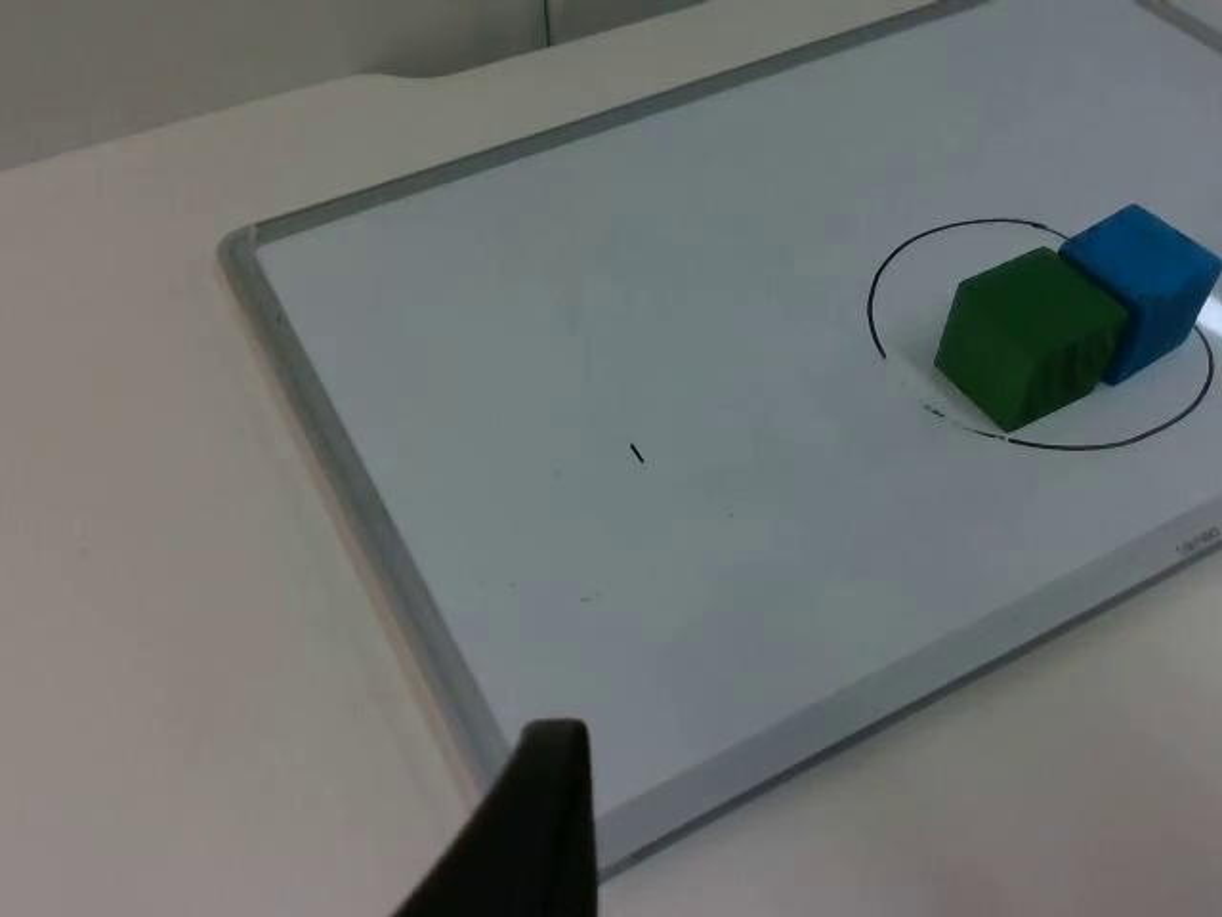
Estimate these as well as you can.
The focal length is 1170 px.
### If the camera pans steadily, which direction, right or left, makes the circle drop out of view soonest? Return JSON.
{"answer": "left"}

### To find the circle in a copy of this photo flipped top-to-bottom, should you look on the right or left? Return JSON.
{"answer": "right"}

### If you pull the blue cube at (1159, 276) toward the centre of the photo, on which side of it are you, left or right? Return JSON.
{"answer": "left"}

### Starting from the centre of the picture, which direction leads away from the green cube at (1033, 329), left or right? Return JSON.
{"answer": "left"}

